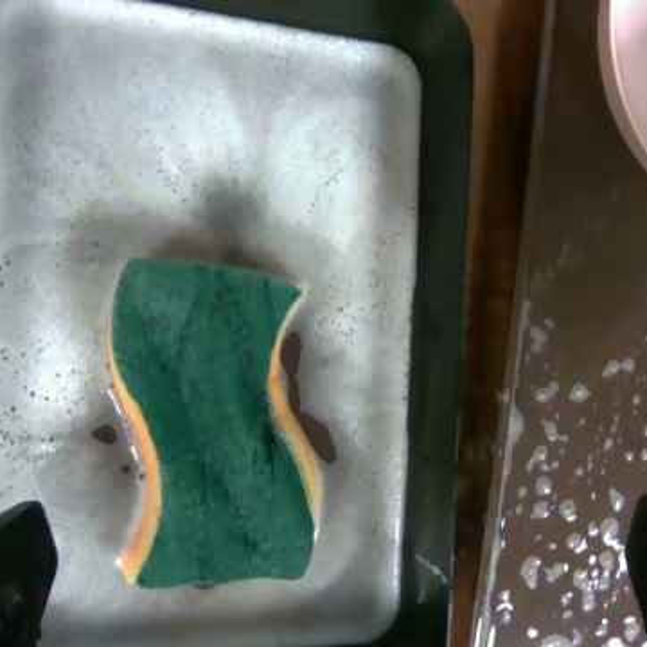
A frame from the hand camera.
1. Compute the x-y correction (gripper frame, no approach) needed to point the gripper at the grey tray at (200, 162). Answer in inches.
Left: 2.3 inches, then up: 1.1 inches.
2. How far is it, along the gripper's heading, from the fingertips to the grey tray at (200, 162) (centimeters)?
Around 17.1 centimeters.
